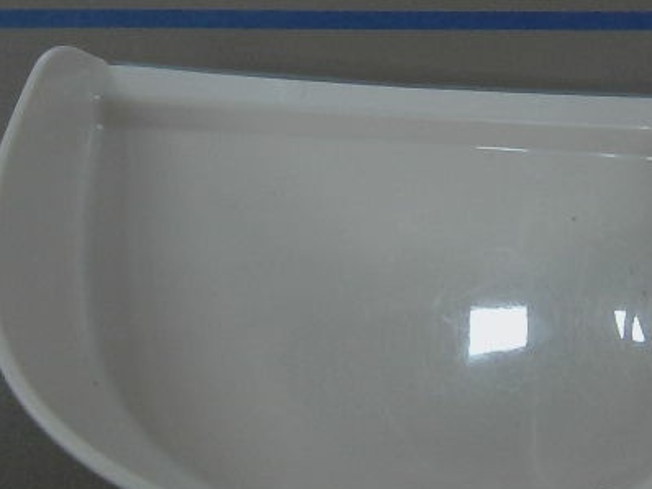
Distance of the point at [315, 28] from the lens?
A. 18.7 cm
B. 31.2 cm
B. 31.2 cm
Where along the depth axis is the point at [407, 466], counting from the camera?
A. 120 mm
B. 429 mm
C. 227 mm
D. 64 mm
C. 227 mm
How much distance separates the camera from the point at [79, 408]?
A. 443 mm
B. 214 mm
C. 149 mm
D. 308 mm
B. 214 mm
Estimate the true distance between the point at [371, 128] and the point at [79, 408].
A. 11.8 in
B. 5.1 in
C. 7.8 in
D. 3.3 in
B. 5.1 in
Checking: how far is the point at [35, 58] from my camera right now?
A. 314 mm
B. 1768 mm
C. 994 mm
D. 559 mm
A. 314 mm
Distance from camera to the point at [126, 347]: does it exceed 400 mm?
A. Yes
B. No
B. No
